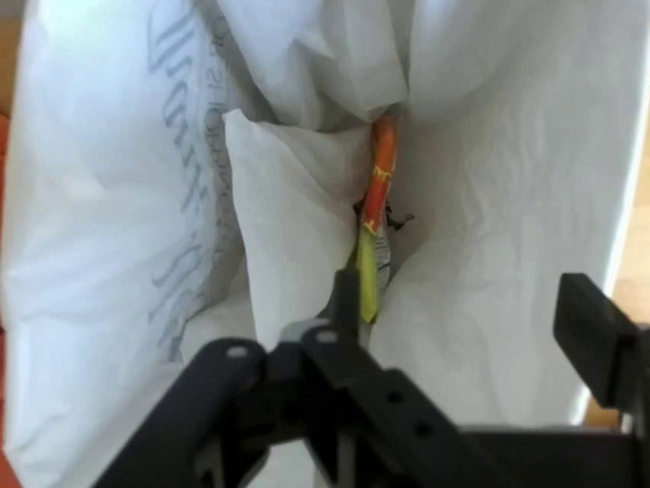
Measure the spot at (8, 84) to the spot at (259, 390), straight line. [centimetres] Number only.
51.1
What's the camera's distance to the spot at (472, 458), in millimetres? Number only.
77
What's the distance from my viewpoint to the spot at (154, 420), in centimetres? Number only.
9.6
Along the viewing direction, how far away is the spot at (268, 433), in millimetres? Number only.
117
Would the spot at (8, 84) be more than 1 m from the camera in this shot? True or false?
False.
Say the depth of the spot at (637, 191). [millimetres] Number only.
459
